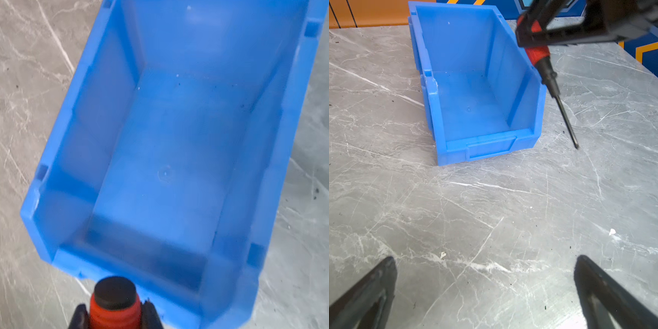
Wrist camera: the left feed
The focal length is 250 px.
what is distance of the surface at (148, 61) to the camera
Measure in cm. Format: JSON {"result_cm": 30}
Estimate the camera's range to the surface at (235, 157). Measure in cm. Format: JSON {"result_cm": 28}
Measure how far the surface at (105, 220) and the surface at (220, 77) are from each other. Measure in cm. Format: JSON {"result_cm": 19}
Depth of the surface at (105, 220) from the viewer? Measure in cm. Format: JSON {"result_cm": 27}
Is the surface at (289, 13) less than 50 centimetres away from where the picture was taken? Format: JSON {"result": true}
